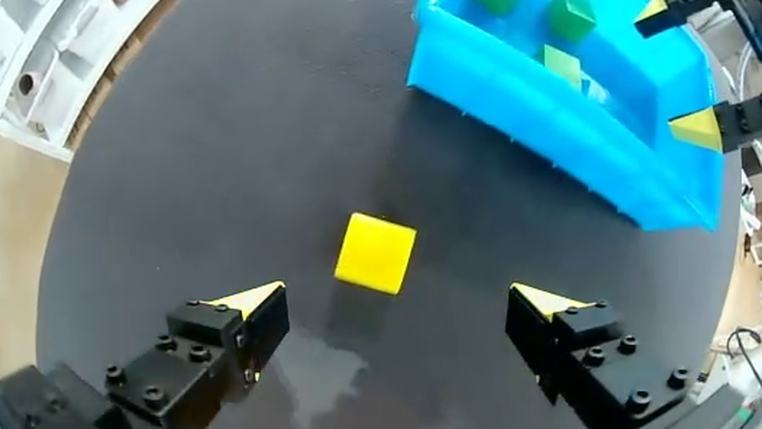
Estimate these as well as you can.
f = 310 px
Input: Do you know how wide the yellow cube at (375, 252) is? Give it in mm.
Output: roughly 30 mm
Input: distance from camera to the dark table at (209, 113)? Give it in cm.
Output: Depth: 16.7 cm.
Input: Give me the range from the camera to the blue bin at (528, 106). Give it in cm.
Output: It's about 14.0 cm away.
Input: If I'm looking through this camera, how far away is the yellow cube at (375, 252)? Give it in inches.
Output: It's roughly 5.3 in from the lens.
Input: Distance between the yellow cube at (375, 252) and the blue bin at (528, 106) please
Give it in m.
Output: 0.103 m
